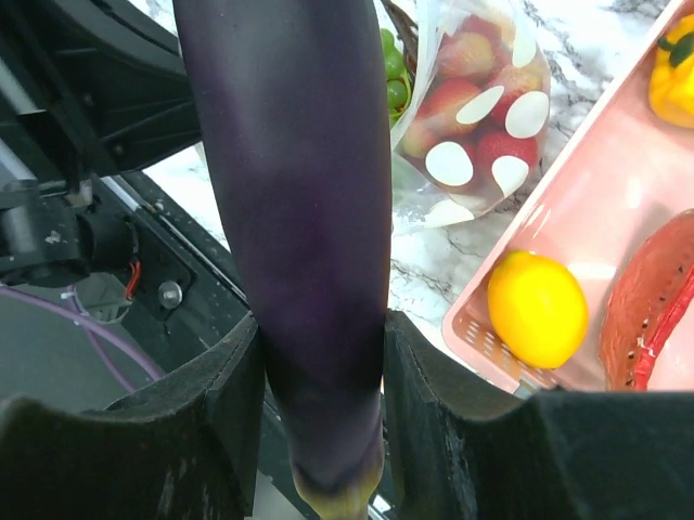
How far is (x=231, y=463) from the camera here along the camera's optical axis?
79 mm

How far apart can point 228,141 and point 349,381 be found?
75 millimetres

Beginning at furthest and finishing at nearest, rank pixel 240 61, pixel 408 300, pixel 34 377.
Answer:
pixel 34 377 → pixel 408 300 → pixel 240 61

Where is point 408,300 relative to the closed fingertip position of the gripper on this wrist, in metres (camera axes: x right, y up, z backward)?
(0.058, -0.014, -0.234)

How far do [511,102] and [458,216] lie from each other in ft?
0.248

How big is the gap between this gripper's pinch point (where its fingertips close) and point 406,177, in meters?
0.129

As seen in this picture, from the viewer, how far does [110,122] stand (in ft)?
0.601

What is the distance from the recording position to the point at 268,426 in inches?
4.45

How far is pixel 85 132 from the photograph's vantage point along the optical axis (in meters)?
0.175

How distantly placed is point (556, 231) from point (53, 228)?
418mm

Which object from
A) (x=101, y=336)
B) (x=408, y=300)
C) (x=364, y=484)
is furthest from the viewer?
(x=101, y=336)

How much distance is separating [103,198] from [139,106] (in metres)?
0.347

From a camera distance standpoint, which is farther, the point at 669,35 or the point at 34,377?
the point at 34,377

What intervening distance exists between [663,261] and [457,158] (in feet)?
0.542

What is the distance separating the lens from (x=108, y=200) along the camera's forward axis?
476 millimetres

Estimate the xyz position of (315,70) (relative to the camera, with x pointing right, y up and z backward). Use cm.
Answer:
(-0.7, 3.9, -8.5)

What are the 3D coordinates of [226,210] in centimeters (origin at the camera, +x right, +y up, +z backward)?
(-3.0, 1.3, -10.4)

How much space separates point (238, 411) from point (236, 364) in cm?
1.0

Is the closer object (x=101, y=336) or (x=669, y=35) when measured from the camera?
(x=669, y=35)

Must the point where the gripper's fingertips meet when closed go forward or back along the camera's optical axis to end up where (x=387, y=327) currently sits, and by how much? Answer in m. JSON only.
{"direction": "back", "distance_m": 0.027}

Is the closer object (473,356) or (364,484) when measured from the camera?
(364,484)

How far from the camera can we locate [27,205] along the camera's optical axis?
34.7 cm

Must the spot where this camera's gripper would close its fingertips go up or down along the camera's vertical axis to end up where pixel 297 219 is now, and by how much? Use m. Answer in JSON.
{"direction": "up", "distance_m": 0.030}

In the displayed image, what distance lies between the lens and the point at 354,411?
13.1 centimetres

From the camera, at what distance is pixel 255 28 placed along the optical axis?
79mm

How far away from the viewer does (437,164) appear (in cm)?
24.7

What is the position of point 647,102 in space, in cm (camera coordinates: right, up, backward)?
(22.2, 12.0, -31.4)
